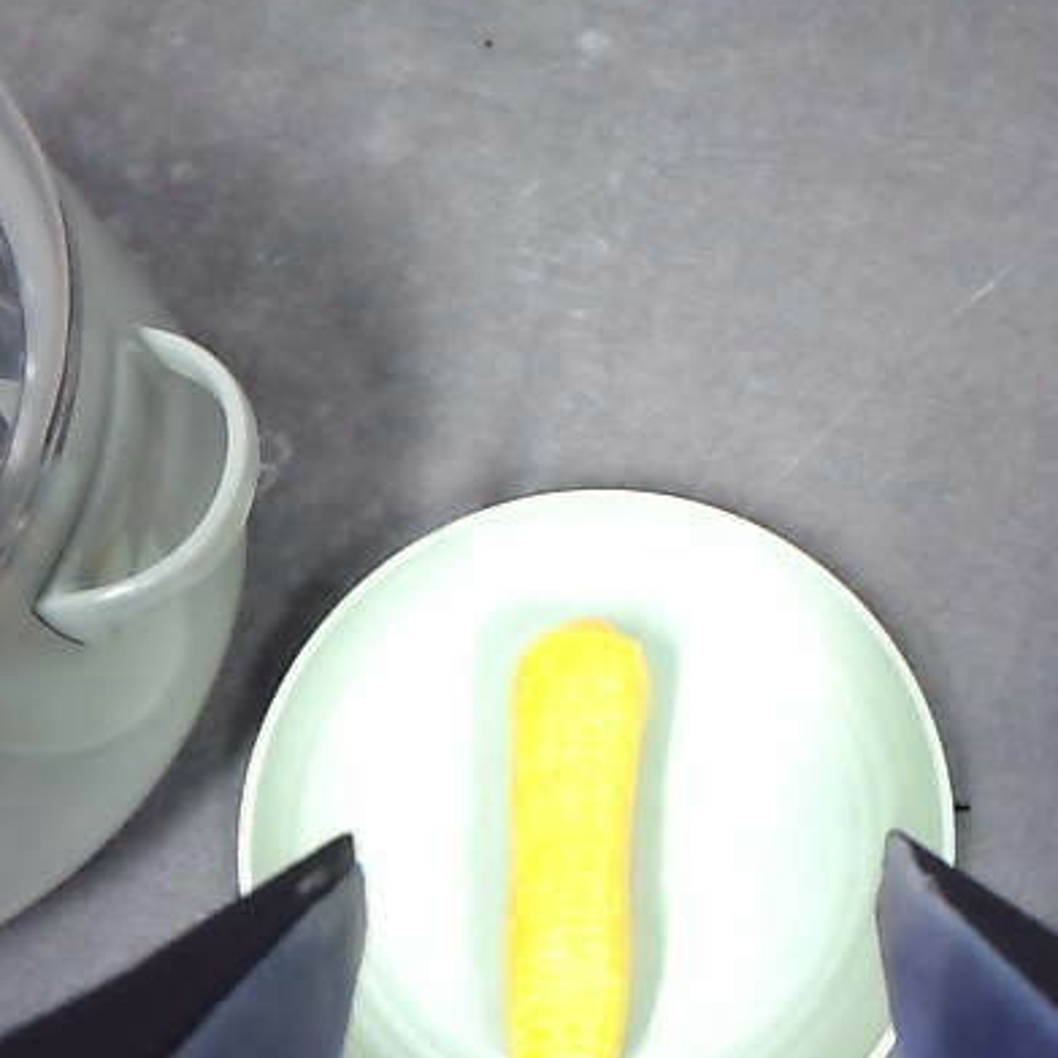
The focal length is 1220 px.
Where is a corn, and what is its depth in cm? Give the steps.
Pixel: (580, 861)
Edges: (506, 870), (633, 873)
Size in pixels = √((633 - 506)² + (873 - 870)²) = 127 px
Actual size ≈ 3.5 cm
Depth = focal length × actual size / size in pixels = 1220 × 3.5 / 127 = 33.6 cm
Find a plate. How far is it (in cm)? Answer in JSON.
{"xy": [821, 688], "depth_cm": 36.9}
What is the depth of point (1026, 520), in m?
0.40
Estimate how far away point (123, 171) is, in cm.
44.8
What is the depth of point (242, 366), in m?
0.42
